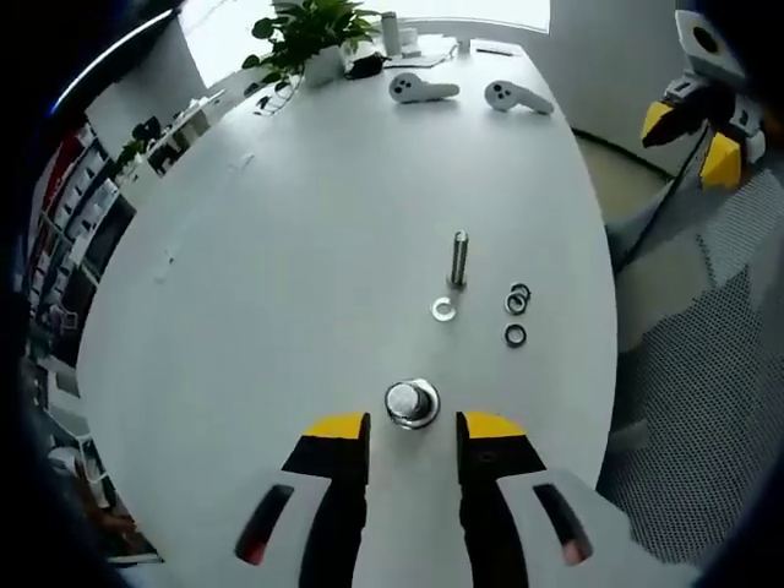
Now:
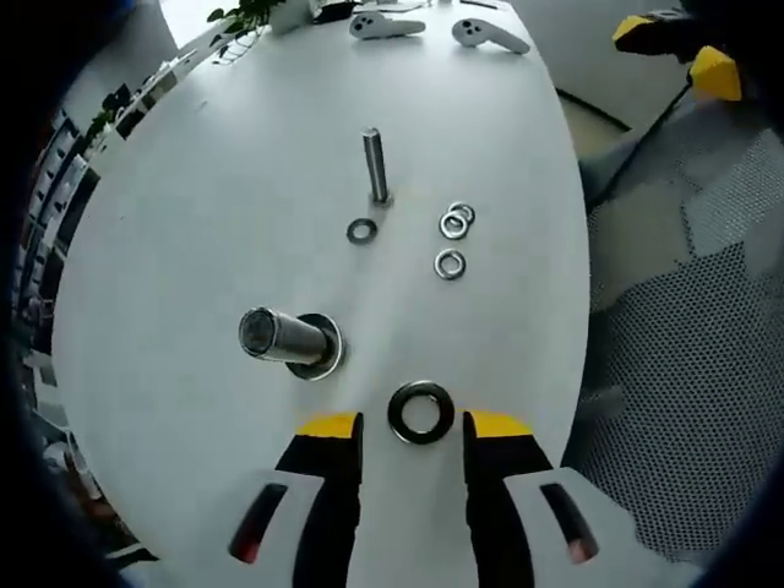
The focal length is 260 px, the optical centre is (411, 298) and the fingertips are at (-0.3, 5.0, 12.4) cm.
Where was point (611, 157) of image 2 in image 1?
[635, 224]
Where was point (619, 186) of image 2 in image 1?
[642, 248]
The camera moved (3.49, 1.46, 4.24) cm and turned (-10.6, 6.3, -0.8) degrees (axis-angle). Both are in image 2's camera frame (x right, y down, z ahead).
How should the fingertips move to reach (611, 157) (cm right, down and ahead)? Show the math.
In image 1: (635, 224)
Lens distortion: too large to triangulate
Estimated depth ≈ 15.4 cm
Right of the camera ≈ 17.9 cm
Down from the camera ≈ -12.6 cm
Offset = (right, down, depth) − fingertips = (17.9, -12.6, 15.4) − (-0.3, 5.0, 12.4) = (18.2, -17.6, 3.0) cm
If I closed now, would that point be between the fingertips? no
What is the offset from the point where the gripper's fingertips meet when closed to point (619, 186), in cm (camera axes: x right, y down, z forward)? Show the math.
In image 1: (642, 248)
Lens distortion: too large to triangulate
Estimated depth ≈ 15.7 cm
Right of the camera ≈ 18.2 cm
Down from the camera ≈ -9.8 cm
Offset = (right, down, depth) − fingertips = (18.2, -9.8, 15.7) − (-0.3, 5.0, 12.4) = (18.5, -14.8, 3.3) cm
If I closed now, would that point be between the fingertips? no
